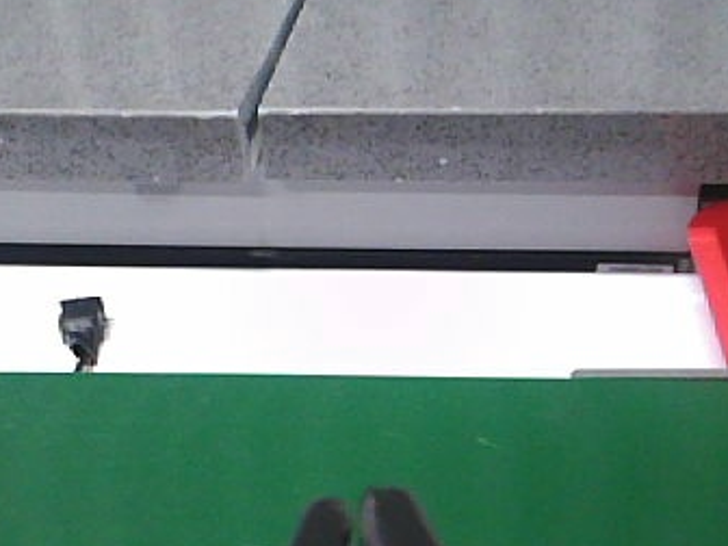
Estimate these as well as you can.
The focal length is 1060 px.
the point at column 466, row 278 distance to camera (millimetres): 554
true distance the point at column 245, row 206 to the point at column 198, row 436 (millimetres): 218
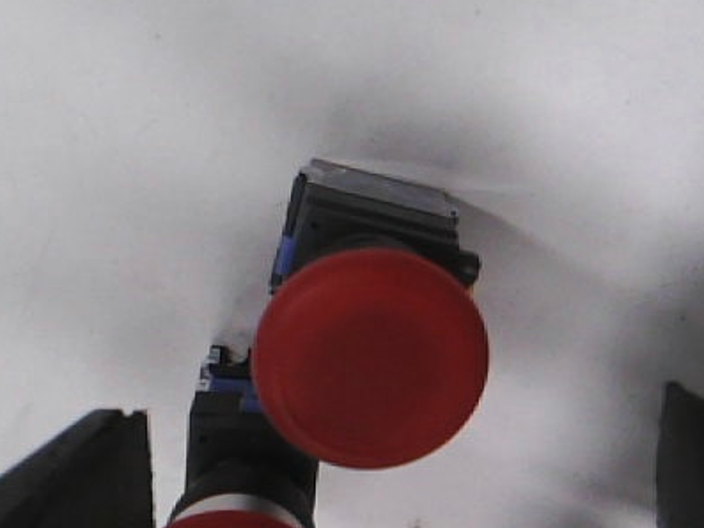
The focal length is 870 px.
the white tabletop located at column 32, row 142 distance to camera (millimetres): 204
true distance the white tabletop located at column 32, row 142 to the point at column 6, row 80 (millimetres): 14
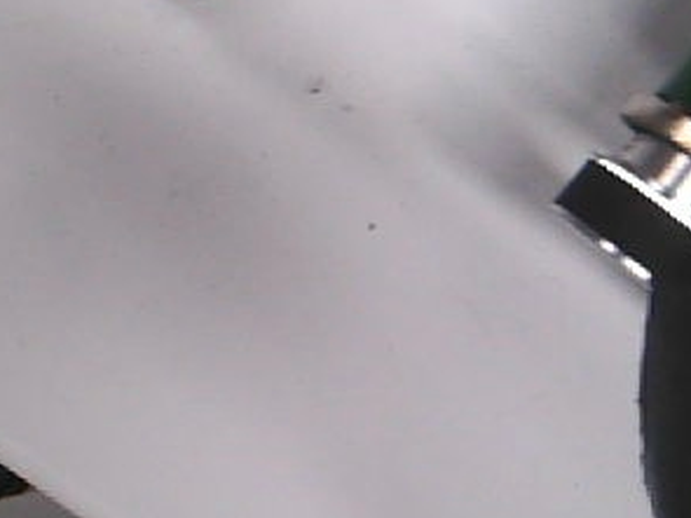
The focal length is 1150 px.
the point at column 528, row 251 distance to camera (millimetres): 260
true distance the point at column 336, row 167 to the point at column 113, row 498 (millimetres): 87
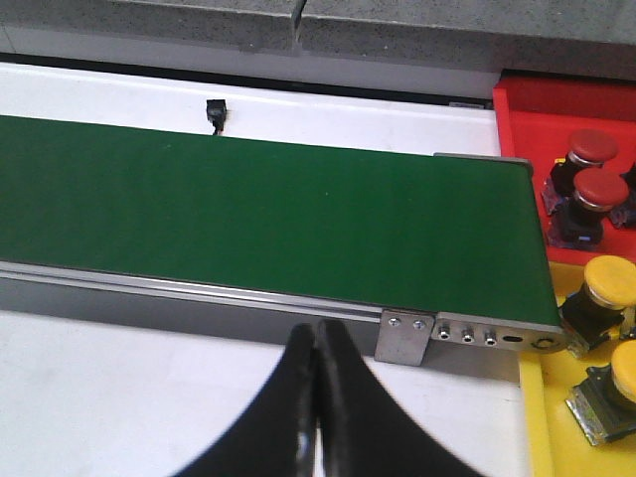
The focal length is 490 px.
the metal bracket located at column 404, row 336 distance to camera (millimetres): 328
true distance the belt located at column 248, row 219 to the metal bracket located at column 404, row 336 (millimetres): 138
